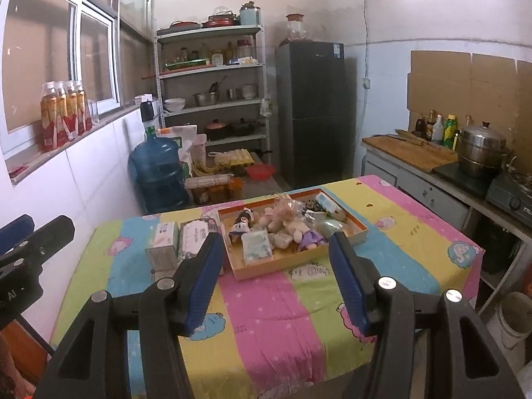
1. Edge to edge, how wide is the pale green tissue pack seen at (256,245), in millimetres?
57 millimetres
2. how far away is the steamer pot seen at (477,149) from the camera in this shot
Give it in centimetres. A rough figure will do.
79 centimetres
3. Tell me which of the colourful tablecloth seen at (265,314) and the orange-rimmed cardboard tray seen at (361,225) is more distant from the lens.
the orange-rimmed cardboard tray
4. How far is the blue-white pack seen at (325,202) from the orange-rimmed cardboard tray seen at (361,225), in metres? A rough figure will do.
0.10 metres
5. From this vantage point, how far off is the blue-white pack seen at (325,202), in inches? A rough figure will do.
22 inches
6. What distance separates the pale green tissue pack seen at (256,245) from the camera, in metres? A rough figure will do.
0.46 metres
